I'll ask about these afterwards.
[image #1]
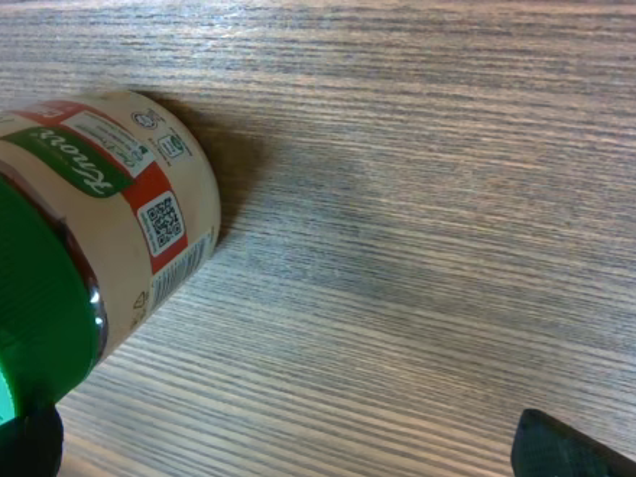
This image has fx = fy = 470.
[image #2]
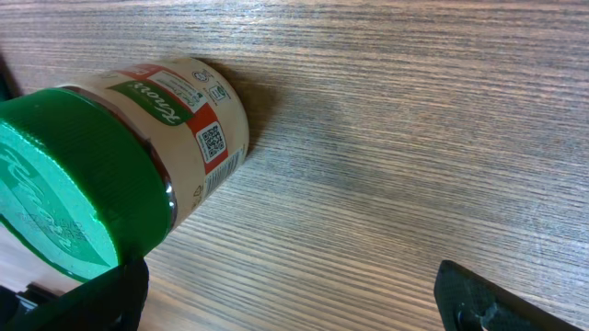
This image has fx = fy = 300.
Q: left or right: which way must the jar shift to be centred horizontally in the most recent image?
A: right
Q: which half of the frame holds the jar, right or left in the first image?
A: left
